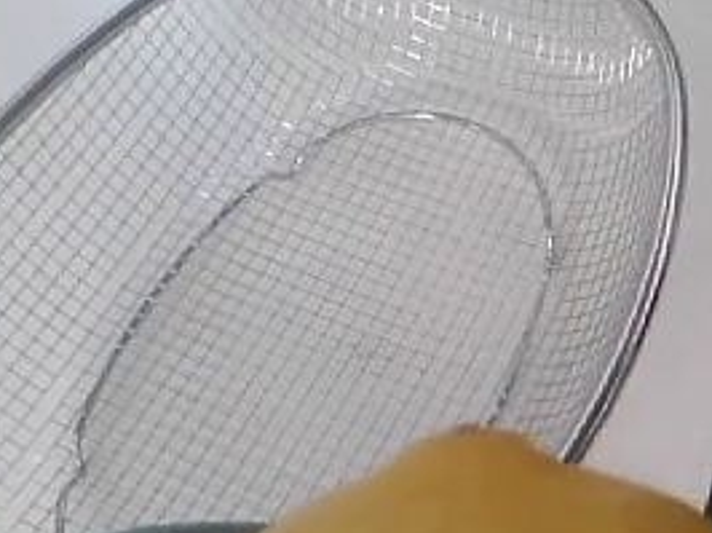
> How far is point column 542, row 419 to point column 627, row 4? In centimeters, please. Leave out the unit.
13.3
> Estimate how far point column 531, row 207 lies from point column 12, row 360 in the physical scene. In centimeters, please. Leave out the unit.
17.5
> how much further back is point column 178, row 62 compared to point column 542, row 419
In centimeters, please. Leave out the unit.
6.9
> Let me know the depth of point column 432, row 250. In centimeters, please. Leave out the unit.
44.4
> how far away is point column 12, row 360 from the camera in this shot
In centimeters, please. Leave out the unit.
42.5
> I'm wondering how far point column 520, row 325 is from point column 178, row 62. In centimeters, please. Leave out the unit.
14.9
